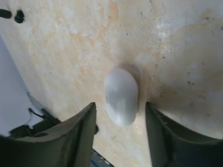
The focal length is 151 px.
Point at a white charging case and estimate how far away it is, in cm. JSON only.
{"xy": [121, 95], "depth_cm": 13.4}
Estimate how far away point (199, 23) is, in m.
0.088
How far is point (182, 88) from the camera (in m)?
0.115
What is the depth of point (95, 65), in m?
0.190
